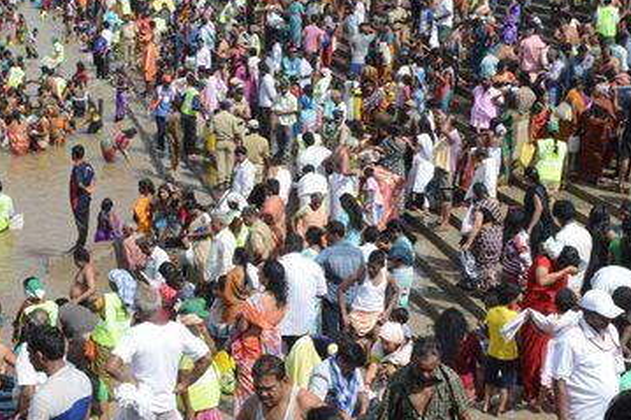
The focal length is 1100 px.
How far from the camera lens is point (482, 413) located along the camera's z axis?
804 cm

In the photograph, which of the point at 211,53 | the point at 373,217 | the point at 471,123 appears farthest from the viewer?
the point at 211,53

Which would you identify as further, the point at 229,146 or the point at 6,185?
the point at 6,185

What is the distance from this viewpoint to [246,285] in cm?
831

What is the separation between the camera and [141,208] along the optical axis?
1226cm

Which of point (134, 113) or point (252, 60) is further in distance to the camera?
point (134, 113)

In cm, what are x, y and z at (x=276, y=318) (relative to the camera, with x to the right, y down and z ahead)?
(-27, 76, 775)

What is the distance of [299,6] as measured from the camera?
20.0m

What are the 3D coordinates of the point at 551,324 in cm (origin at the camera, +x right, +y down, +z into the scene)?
(150, 73, 712)

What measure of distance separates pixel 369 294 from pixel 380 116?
6488mm

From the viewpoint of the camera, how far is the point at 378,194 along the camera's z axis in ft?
38.1

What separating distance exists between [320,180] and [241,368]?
14.0 feet

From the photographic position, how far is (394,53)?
694 inches

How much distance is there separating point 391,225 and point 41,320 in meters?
3.33

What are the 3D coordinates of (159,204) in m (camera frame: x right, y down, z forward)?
(-1.75, -0.06, 12.26)

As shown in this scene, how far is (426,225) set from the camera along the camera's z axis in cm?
1244

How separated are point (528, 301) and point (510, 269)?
3.64 ft

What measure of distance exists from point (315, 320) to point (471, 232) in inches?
82.1

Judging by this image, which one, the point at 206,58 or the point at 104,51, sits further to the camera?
the point at 104,51

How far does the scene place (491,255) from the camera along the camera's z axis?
9924 millimetres

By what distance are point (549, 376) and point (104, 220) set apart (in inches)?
305

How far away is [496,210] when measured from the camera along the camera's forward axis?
395 inches

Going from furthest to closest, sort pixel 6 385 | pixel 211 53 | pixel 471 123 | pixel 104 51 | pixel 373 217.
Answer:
pixel 104 51 > pixel 211 53 > pixel 471 123 > pixel 373 217 > pixel 6 385
